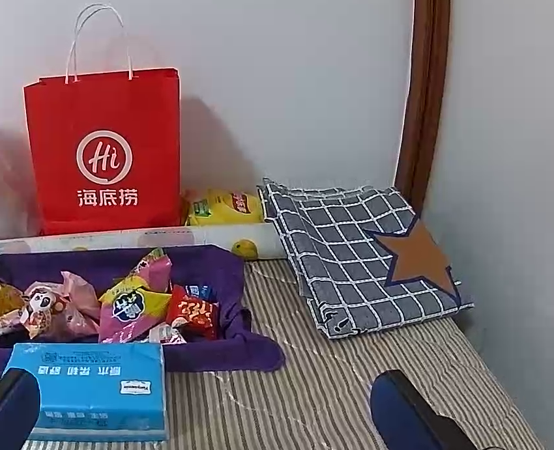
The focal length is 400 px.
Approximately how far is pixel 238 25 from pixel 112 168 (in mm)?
323

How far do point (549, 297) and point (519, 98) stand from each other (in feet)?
0.96

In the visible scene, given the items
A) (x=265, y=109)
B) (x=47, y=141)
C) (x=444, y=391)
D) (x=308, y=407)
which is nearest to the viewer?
(x=308, y=407)

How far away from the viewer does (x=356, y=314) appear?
490mm

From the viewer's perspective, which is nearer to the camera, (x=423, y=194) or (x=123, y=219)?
(x=123, y=219)

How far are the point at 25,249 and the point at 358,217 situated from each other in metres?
0.53

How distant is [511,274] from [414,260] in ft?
0.55

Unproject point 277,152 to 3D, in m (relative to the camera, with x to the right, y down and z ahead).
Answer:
(0.004, -0.135, 0.746)

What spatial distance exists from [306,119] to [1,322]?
602 millimetres

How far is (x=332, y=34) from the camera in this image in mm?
673

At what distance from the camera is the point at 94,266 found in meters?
0.53

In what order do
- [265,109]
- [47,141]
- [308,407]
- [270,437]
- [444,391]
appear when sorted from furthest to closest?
[265,109], [47,141], [444,391], [308,407], [270,437]

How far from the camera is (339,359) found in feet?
1.49

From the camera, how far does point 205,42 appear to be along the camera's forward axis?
62.3 cm

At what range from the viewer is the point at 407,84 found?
29.57 inches

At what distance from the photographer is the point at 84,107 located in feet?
1.63

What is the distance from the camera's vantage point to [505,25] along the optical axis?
0.51 m

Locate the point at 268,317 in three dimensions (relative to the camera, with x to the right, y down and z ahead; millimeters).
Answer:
(-9, 119, 510)

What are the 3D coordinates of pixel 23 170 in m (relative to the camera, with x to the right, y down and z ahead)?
(-0.449, -0.107, 0.615)

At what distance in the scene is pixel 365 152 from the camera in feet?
2.61

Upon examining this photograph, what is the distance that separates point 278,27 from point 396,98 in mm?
274

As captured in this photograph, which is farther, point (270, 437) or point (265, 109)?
point (265, 109)

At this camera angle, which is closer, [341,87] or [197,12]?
[197,12]
